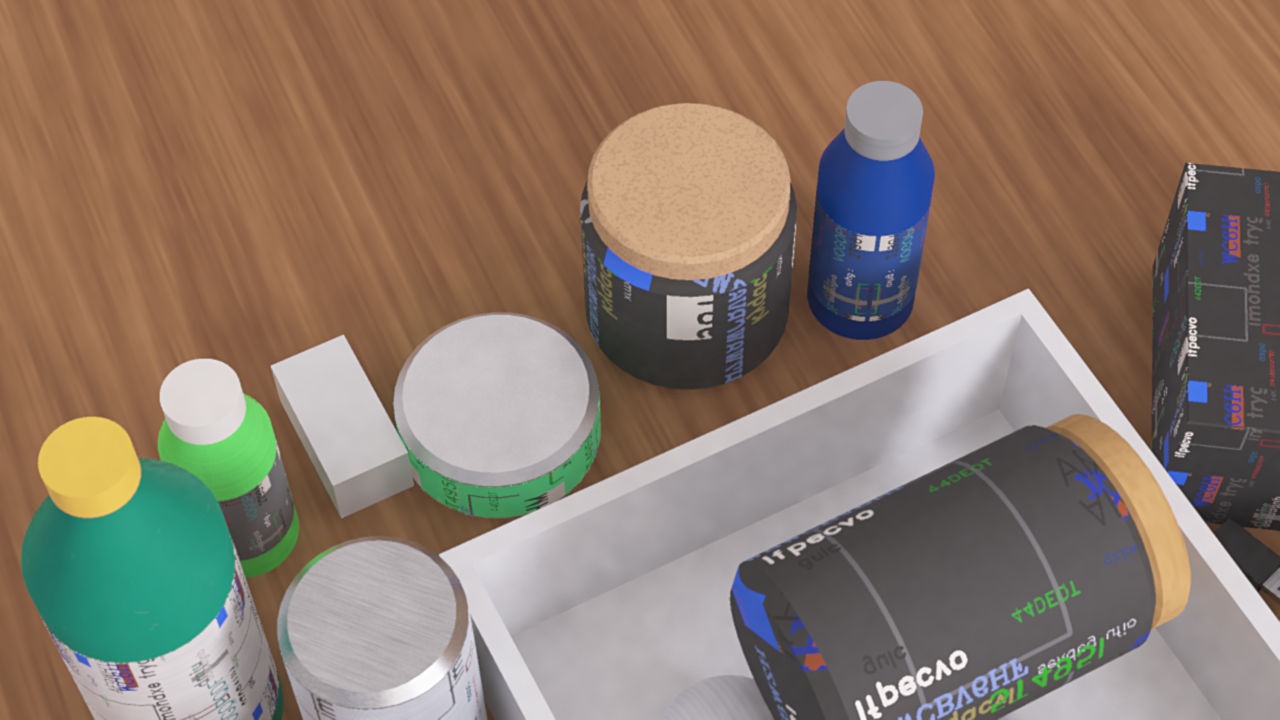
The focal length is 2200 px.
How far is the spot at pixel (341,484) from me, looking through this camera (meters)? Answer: 0.896 m
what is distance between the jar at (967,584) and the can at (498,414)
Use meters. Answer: 0.238 m
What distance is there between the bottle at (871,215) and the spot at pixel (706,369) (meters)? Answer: 0.100 m
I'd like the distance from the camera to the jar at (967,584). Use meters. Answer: 0.743 m
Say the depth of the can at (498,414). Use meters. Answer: 0.902 m
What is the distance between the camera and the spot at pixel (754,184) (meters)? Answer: 0.890 m
